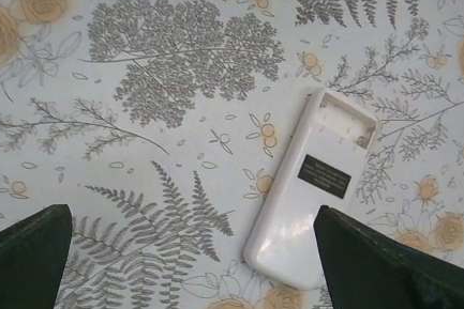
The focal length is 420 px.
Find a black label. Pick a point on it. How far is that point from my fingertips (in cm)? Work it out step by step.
Where the fingertips would meet: at (193, 216), depth ~ 14.9 cm
Black label: at (316, 172), depth ~ 27.5 cm
Forward = object depth - fingertip depth = 27.5 - 14.9 = 12.6 cm
Right of the fingertips ~ 7.9 cm
Down from the fingertips ~ -1.3 cm
Total distance = sqrt(forward**2 + right**2 + down**2) = sqrt(12.6**2 + 7.9**2 + (-1.3)**2) = 14.9 cm
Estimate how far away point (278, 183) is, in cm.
27.6
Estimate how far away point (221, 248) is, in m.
0.276
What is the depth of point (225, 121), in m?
0.281
